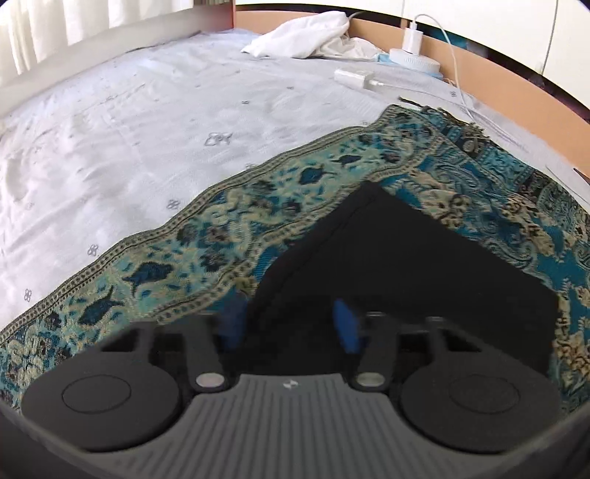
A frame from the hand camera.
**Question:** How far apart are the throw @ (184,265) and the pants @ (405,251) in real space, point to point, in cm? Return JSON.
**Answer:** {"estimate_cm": 15.6}

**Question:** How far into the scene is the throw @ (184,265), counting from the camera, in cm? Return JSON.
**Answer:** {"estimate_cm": 18.1}

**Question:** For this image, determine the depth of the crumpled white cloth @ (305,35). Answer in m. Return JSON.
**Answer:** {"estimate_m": 0.522}

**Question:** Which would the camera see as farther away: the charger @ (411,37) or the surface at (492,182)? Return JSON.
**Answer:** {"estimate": "charger @ (411,37)"}

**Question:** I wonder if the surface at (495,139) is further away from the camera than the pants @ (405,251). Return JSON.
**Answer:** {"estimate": true}

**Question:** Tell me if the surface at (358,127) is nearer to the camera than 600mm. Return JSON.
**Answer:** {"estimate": true}

